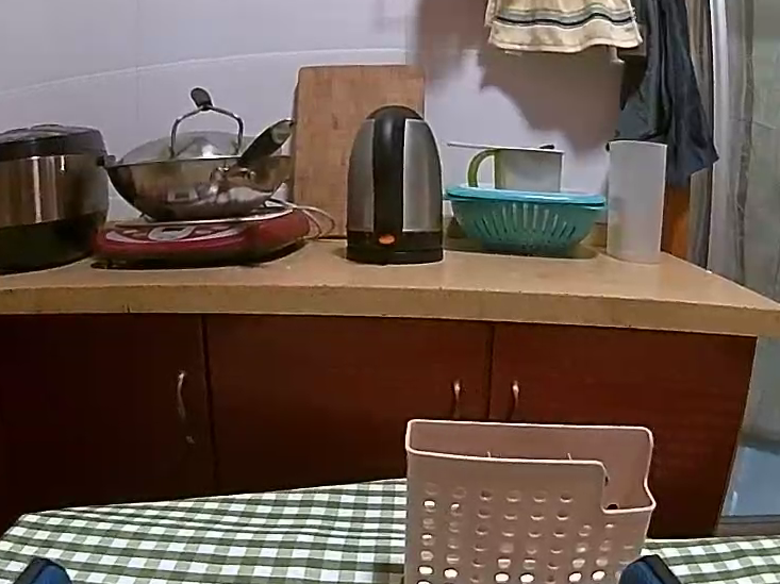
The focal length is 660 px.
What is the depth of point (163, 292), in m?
0.818
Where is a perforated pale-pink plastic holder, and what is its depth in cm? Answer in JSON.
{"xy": [528, 523], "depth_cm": 43.8}
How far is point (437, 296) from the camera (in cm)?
77.3
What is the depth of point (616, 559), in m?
0.446
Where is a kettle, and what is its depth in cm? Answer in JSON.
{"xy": [392, 164], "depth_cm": 88.0}
